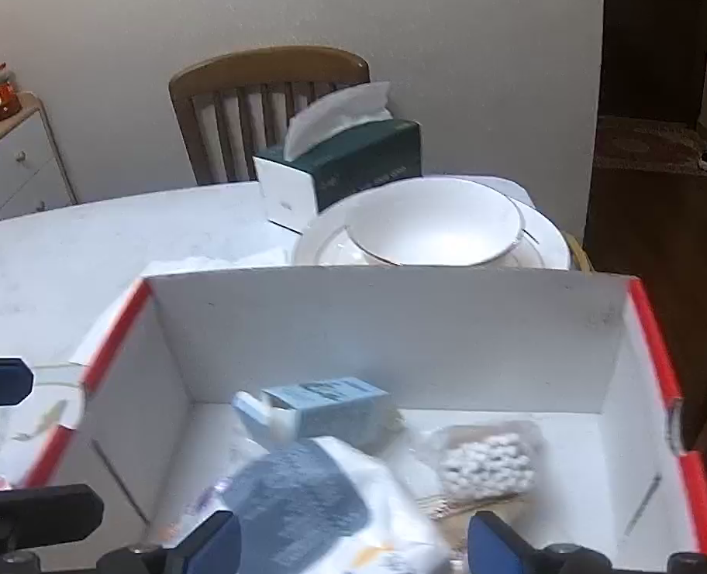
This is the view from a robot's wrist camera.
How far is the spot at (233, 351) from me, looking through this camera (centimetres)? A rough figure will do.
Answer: 35
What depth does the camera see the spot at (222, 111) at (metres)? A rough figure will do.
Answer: 1.25
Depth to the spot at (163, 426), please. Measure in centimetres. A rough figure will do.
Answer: 33
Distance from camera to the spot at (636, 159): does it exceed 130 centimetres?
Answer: yes
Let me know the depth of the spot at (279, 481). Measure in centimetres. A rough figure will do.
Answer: 23
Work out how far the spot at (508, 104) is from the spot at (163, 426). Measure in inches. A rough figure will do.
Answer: 43
